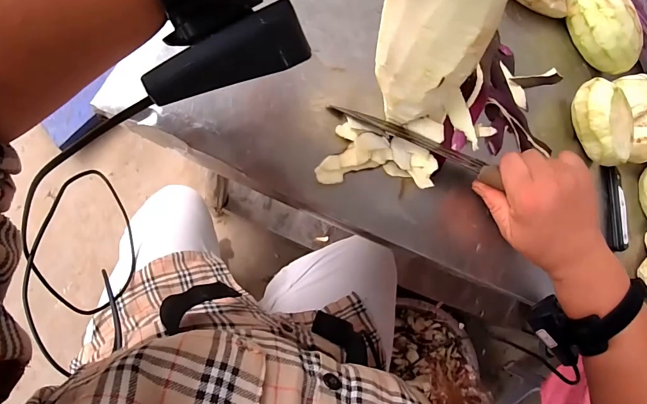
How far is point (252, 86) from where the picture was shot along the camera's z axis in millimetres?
279

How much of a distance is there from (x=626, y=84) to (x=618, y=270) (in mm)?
298

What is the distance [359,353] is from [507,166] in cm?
21.3

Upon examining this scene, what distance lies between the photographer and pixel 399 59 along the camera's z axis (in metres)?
0.238

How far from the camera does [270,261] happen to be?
103.5 centimetres

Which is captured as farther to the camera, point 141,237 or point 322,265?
point 322,265

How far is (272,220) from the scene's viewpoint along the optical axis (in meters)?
0.859

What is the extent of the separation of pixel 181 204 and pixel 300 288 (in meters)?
0.228

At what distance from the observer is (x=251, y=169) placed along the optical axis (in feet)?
0.895

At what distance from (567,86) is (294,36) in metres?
0.420

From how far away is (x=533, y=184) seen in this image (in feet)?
0.874

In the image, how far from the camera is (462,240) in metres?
0.313

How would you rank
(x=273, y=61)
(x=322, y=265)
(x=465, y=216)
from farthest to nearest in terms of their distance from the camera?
(x=322, y=265), (x=465, y=216), (x=273, y=61)

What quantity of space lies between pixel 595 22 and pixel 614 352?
1.313 ft

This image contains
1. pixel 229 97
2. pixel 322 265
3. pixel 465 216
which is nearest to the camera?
pixel 229 97

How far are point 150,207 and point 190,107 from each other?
0.375 m

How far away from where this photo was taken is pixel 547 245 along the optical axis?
0.269 metres

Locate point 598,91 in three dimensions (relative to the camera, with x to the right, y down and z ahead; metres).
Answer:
(0.304, -0.118, 0.342)

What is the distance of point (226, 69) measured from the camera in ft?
0.491

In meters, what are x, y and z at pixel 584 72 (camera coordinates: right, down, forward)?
(0.367, -0.177, 0.440)

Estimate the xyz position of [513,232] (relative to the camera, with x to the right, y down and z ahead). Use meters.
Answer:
(0.152, 0.026, 0.289)

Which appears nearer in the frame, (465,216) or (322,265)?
(465,216)
